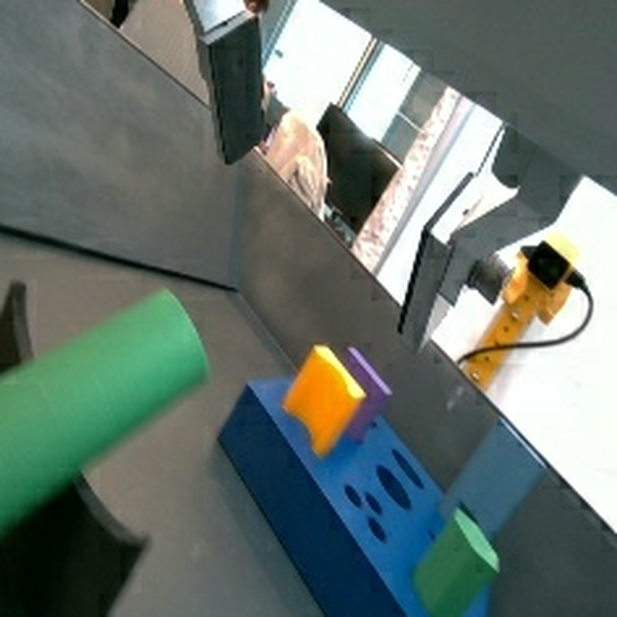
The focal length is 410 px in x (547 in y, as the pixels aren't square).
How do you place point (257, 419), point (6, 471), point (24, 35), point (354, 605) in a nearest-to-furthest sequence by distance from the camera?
point (6, 471)
point (354, 605)
point (257, 419)
point (24, 35)

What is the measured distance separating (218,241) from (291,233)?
11.3 cm

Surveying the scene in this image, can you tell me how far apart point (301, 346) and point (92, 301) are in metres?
0.299

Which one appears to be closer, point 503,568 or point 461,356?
point 503,568

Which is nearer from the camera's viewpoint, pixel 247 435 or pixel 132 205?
pixel 247 435

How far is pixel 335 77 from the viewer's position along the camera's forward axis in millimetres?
3980

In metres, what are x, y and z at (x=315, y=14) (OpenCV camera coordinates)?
(0.068, -2.263, 4.124)

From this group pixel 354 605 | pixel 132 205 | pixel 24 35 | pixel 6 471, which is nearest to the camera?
pixel 6 471

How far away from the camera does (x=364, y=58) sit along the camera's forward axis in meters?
3.774

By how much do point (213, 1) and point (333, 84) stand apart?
4168mm

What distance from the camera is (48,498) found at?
15.5 cm

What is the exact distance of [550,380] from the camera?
22.14 inches

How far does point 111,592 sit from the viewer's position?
152 millimetres

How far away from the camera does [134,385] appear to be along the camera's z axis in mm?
169

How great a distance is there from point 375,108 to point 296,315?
142.48 inches

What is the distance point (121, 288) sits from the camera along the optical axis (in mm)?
415

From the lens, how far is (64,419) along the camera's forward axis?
0.153 meters

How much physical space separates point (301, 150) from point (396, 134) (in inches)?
101.04

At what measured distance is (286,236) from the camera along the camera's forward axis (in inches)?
25.02

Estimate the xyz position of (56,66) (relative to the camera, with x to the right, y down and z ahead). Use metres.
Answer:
(-0.250, -0.180, 0.393)

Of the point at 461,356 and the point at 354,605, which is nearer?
the point at 354,605

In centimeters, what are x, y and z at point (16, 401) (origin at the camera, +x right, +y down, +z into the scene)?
(-10.9, 2.6, 14.9)

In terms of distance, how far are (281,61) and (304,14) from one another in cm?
43.1
